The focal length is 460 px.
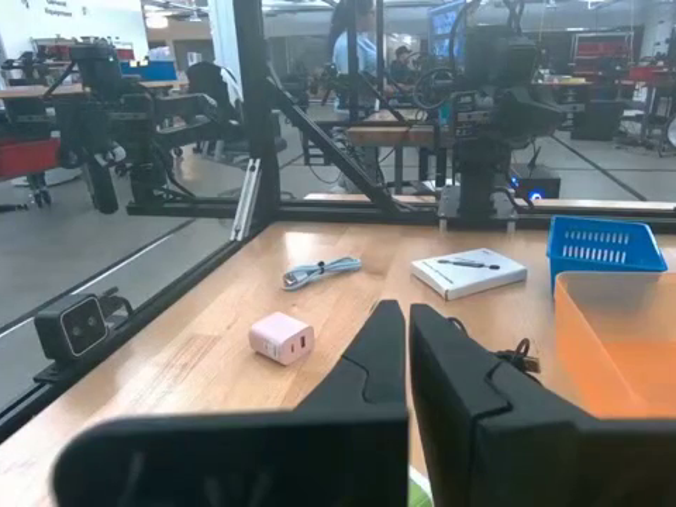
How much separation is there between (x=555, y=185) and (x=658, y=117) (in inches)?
96.63

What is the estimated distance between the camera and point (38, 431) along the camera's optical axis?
0.342m

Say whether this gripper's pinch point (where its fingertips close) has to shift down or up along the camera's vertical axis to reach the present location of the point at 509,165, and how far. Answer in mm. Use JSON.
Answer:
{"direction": "up", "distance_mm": 153}

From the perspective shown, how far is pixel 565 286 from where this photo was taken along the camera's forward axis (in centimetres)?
39.6

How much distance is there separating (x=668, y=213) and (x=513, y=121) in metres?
0.367

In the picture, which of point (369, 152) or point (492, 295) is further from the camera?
point (369, 152)

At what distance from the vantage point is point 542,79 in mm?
571

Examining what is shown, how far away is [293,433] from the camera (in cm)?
3.6

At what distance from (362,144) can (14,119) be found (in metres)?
3.057

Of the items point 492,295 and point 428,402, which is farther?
point 492,295

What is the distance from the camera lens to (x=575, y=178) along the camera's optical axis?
3.598 metres

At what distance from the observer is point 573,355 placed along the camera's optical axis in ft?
1.161

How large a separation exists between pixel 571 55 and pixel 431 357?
16.555 feet

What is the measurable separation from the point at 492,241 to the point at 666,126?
4.698m

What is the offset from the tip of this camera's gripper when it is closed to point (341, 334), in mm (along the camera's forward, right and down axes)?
(342, -15, 61)

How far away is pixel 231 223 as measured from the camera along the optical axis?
0.808 meters

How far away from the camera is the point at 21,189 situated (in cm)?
419.2

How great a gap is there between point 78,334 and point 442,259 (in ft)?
1.295

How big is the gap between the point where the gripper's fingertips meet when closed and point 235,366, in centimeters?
32.9

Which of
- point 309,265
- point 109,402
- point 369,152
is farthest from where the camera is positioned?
point 369,152

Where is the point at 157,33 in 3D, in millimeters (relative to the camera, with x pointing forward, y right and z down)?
(4287, -1643, -2015)

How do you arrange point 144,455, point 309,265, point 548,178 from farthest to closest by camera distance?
point 548,178, point 309,265, point 144,455

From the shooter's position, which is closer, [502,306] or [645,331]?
[645,331]

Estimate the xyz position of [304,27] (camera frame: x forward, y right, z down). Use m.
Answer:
(3.432, -0.241, -1.692)

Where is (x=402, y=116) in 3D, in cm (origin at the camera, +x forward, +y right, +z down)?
(206.6, 29.5, -62.6)

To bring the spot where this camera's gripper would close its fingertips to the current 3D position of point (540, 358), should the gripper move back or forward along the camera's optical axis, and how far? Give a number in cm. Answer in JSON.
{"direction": "forward", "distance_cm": 28.4}

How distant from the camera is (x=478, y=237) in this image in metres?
0.683
